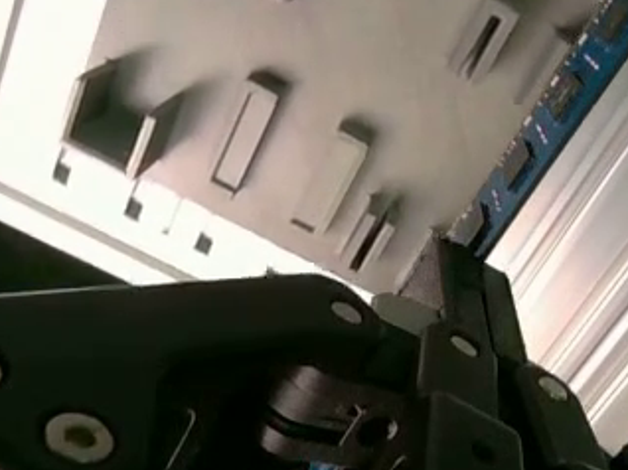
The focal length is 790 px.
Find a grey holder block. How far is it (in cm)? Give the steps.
Location: (490, 26)
Edge pixels: (460, 76), (503, 3)
Size in pixels = sqrt((503 - 460)^2 + (76 - 3)^2) = 85 px
True size: about 3.7 cm
Depth = focal length * true size / size in pixels = 790 * 3.7 / 85 = 34.4 cm
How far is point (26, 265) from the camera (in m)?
1.311
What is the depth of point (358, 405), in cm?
11.6
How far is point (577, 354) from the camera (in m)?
0.440
